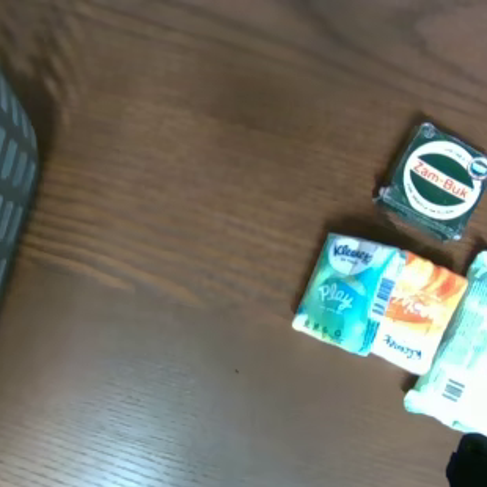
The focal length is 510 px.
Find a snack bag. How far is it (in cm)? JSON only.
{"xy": [472, 391], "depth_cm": 34.8}
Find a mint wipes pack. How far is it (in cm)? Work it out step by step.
Position in the image: (357, 269)
Opposite edges: (329, 342), (368, 241)
Apparent size = sqrt((368 - 329)^2 + (342 - 241)^2) = 108 px
True size: about 7.3 cm
Depth = focal length * true size / apparent size = 510 * 7.3 / 108 = 34.5 cm
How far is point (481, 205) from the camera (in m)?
0.38
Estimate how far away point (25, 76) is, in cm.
39.1
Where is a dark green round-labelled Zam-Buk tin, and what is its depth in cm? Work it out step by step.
Position in the image: (443, 172)
Opposite edges: (414, 223), (460, 141)
Apparent size = sqrt((460 - 414)^2 + (223 - 141)^2) = 94 px
True size: about 6.7 cm
Depth = focal length * true size / apparent size = 510 * 6.7 / 94 = 36.4 cm
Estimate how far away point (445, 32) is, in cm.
38.7
